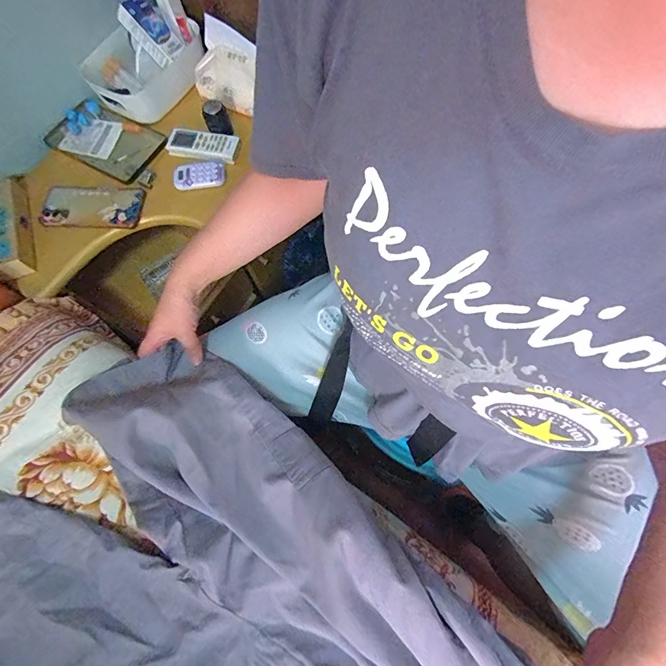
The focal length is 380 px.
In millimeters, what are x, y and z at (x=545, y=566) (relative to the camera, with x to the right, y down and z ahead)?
(256, 282, 454)

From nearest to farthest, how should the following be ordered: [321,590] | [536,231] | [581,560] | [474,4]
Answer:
[474,4] → [536,231] → [321,590] → [581,560]

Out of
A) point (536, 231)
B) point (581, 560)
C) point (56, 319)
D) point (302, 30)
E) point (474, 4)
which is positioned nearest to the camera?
point (474, 4)

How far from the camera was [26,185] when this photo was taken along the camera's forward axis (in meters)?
0.626

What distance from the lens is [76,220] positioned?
62.3cm

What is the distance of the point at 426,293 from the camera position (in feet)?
0.772

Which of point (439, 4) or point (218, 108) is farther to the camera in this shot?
point (218, 108)

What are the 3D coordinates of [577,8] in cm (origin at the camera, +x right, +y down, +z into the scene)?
(9.2, -12.3, 14.2)

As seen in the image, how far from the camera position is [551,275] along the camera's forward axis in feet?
0.646

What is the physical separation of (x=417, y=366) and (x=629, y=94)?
0.179 meters

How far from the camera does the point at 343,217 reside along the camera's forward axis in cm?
25.0

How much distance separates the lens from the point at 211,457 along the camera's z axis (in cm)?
42.7

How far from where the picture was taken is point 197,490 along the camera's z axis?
16.51 inches

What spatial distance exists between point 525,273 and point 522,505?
14.60 inches

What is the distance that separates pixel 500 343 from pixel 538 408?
0.046 meters

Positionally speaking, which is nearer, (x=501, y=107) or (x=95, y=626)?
(x=501, y=107)

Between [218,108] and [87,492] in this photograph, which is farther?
[218,108]

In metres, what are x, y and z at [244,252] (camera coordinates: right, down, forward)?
(-0.107, -0.097, 0.451)

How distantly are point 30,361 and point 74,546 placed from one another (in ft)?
0.805

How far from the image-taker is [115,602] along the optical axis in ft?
1.341

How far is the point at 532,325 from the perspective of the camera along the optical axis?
210mm

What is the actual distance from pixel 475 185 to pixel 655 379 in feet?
0.431

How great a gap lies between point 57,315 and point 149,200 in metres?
0.235
